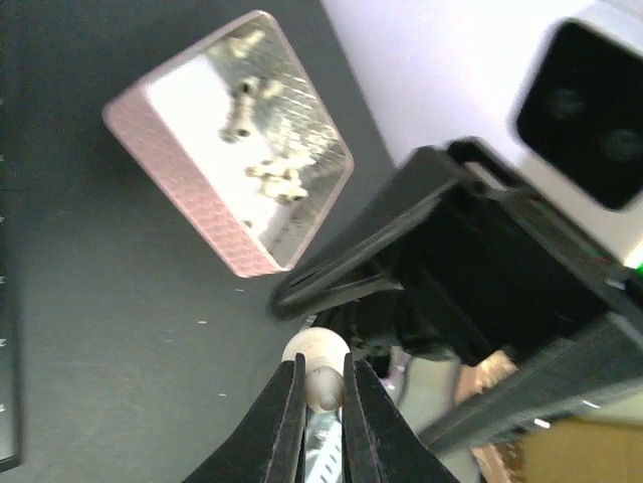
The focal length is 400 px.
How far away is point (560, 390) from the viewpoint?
105mm

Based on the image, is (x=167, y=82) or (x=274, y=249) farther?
(x=274, y=249)

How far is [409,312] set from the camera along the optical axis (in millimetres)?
382

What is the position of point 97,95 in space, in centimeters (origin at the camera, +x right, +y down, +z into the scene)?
(-15.5, -10.2, 26.8)

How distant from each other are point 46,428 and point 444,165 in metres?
0.251

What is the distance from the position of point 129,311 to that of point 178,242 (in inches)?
2.50

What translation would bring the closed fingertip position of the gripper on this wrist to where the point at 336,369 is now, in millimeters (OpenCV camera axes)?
(3, -1, 5)

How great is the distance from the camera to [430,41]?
541mm

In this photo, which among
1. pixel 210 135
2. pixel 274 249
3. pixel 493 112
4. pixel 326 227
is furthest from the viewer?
pixel 493 112

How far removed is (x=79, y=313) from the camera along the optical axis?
24.0cm

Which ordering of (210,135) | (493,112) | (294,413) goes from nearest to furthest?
(294,413)
(210,135)
(493,112)

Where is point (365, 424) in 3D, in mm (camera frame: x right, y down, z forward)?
(6, 28, 61)

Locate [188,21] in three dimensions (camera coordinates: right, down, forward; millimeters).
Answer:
(-117, -192, 338)

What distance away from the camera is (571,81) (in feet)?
0.366

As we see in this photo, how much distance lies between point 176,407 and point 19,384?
0.104 meters

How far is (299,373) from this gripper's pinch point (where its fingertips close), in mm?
17

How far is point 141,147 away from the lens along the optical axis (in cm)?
27.3

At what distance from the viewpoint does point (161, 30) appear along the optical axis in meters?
0.315

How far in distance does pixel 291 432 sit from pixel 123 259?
24.3 centimetres

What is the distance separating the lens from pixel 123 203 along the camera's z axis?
27.1 cm

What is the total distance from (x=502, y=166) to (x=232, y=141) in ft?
0.863

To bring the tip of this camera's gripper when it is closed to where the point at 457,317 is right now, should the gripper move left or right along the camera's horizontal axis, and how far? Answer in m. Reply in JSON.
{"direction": "right", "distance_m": 0.054}

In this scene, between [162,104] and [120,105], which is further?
[162,104]

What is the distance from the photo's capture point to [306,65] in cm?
47.0

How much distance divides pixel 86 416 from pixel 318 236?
27.2 centimetres

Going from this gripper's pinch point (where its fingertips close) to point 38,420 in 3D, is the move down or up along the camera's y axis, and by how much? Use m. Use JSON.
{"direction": "down", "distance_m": 0.065}

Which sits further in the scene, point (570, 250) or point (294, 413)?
point (570, 250)
